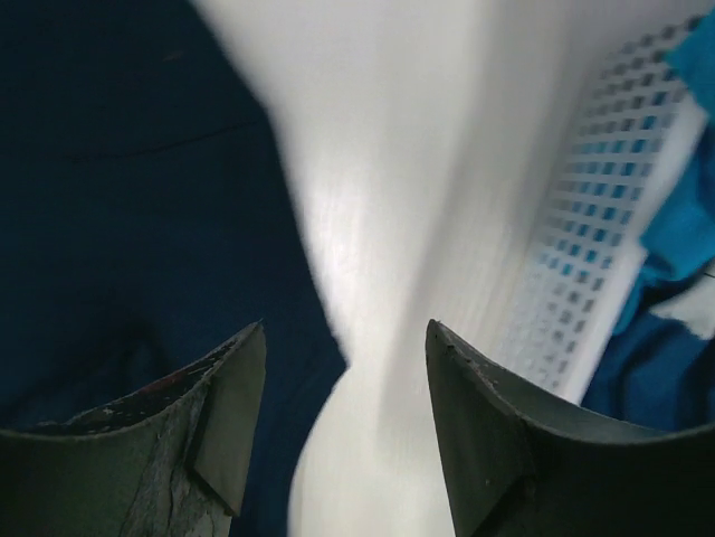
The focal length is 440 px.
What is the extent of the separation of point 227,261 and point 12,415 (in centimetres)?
13.5

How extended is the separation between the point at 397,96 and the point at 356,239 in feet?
0.264

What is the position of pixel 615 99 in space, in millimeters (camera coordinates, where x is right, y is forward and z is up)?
(134, 225, 90)

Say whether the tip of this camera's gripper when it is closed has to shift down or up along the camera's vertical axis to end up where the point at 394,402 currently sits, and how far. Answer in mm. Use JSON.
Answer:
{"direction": "down", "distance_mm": 67}

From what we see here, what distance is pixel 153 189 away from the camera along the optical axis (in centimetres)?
21.3

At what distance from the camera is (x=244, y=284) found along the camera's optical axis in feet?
0.786

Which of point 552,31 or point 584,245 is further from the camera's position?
point 552,31

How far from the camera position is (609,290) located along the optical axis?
0.192m

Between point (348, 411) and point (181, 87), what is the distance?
20.9cm

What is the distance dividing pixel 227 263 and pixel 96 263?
6.2 cm

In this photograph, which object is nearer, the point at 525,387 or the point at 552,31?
the point at 525,387

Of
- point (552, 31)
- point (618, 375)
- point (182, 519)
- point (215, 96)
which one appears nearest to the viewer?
point (182, 519)

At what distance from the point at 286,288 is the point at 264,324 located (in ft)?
0.082

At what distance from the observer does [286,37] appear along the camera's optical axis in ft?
0.694

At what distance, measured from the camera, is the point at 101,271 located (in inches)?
8.45

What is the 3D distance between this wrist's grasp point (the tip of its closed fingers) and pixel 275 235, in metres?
0.104

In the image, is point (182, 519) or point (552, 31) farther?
point (552, 31)

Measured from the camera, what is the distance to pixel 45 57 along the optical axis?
18.5cm

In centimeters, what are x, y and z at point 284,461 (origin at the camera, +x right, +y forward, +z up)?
(-4.7, 28.1, -12.2)

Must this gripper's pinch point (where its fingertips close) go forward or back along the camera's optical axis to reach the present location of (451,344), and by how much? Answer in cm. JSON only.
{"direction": "back", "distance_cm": 2.9}

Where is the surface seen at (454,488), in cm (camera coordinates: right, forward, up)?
(2.4, 10.8, -5.3)

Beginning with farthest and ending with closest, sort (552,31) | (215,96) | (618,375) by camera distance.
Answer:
(618,375)
(552,31)
(215,96)

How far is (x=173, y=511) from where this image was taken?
7.0cm

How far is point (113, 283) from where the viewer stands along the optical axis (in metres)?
0.218

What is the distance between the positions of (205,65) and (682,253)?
0.219 meters

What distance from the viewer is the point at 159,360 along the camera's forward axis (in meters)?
0.237

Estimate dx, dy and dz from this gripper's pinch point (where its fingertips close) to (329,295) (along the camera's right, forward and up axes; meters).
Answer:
(-0.013, 0.108, 0.006)
